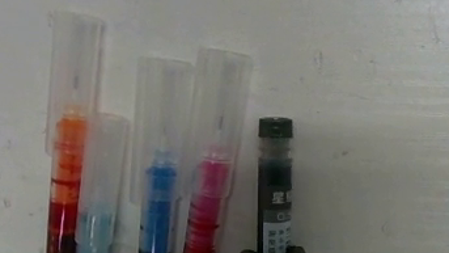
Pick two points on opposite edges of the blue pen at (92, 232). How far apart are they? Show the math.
Actual span ≈ 1.2 cm
Edge pixels: (76, 230), (113, 235)
Span in pixels = sqrt((113 - 76)^2 + (235 - 230)^2) = 37 px
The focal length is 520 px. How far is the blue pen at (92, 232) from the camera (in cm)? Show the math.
Distance = focal length * actual span / span in pixels = 520 * 1.2 / 37 = 16.9 cm
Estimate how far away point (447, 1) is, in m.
0.131
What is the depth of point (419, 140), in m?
0.140
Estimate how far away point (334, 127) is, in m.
0.143
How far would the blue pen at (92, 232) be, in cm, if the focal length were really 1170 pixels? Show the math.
Distance = focal length * actual span / span in pixels = 1170 * 1.2 / 37 = 37.9 cm
